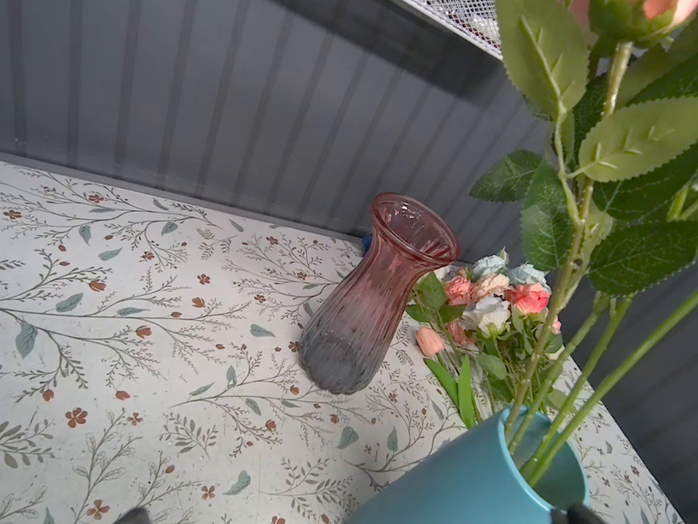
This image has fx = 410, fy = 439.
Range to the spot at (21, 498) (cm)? 29.8 cm
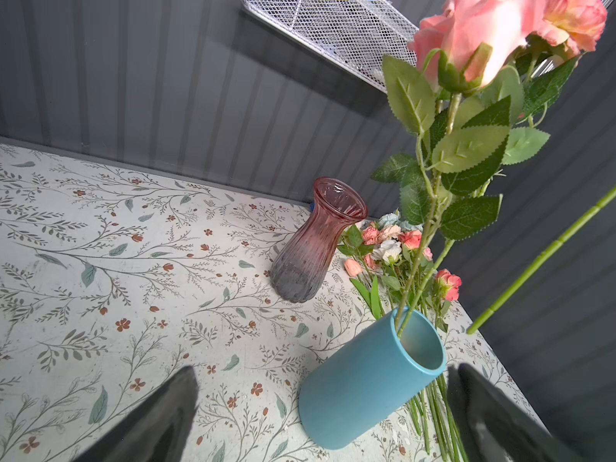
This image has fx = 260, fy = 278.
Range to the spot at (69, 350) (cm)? 32.3 cm
